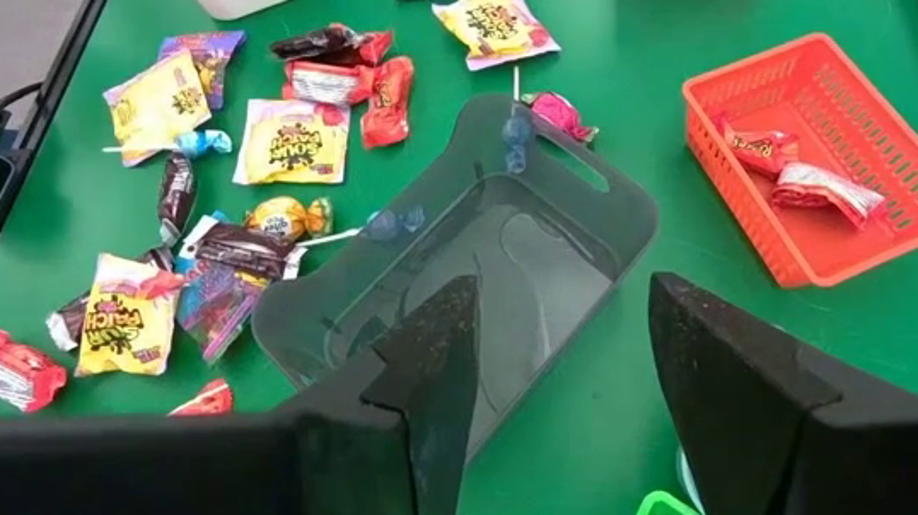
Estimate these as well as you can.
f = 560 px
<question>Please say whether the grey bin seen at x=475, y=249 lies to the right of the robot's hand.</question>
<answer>no</answer>
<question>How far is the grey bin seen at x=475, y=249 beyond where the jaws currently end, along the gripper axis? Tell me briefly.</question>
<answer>Roughly 253 mm.</answer>
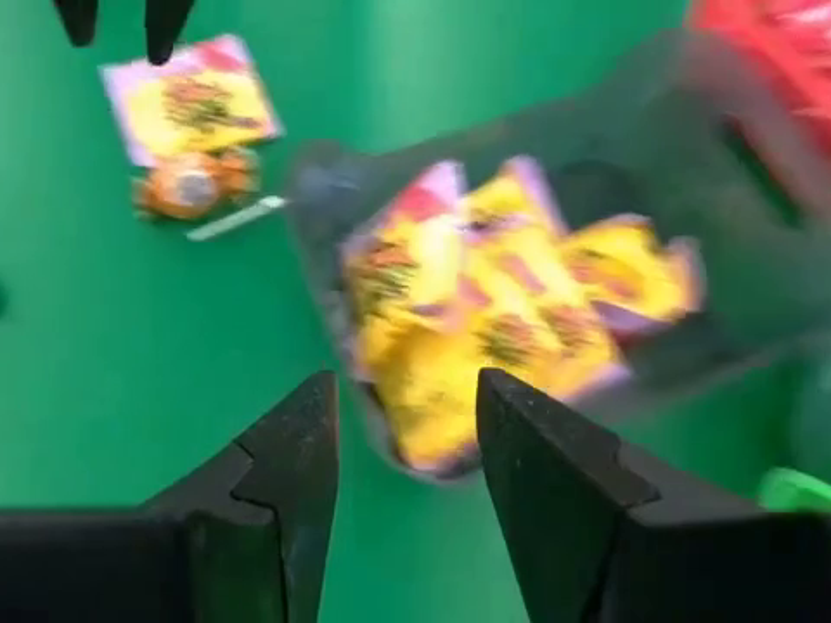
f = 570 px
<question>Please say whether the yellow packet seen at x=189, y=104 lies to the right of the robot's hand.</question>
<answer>no</answer>
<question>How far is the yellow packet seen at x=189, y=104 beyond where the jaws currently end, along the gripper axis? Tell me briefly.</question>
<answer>Roughly 242 mm.</answer>
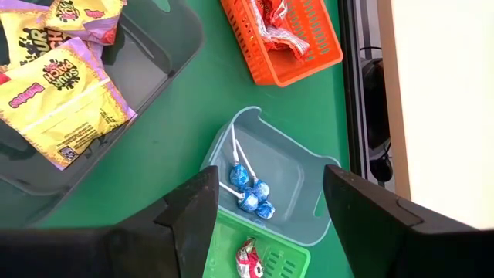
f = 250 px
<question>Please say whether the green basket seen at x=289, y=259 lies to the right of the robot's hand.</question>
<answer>yes</answer>
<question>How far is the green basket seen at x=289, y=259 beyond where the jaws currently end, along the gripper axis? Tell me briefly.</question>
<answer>Roughly 116 mm.</answer>
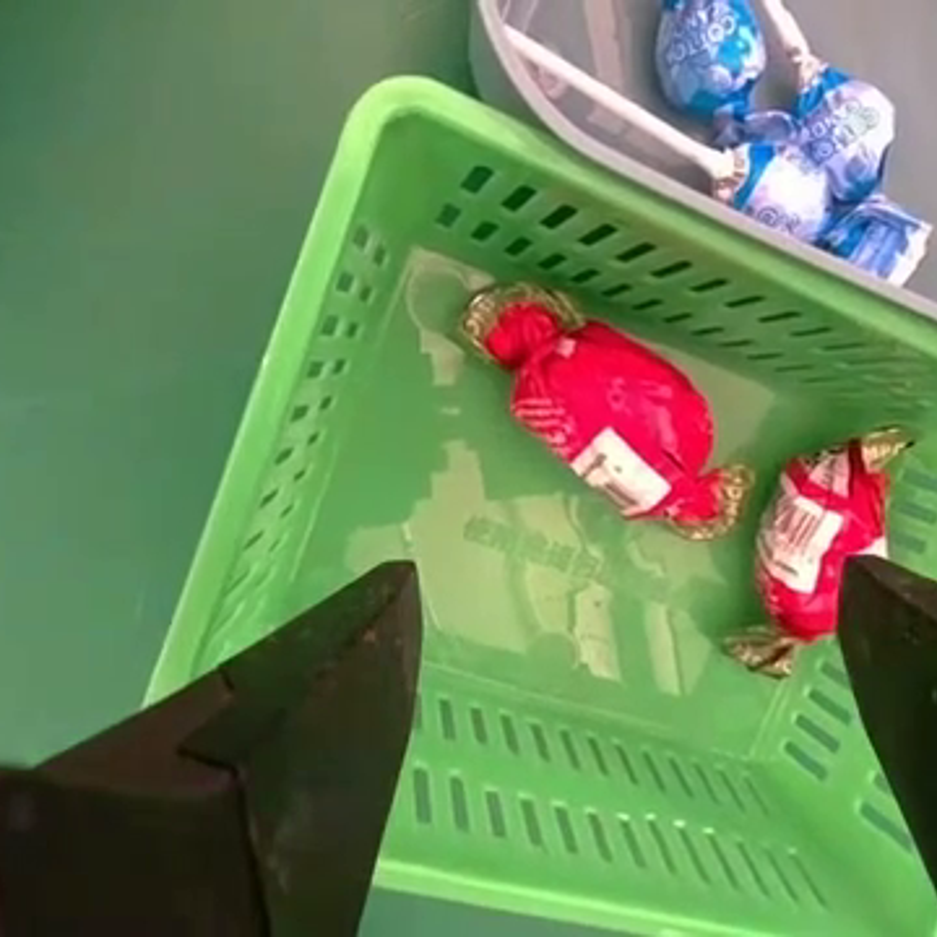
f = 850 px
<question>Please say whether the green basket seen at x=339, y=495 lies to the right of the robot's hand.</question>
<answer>no</answer>
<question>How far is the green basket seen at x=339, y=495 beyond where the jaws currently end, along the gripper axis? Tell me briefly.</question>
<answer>Roughly 62 mm.</answer>
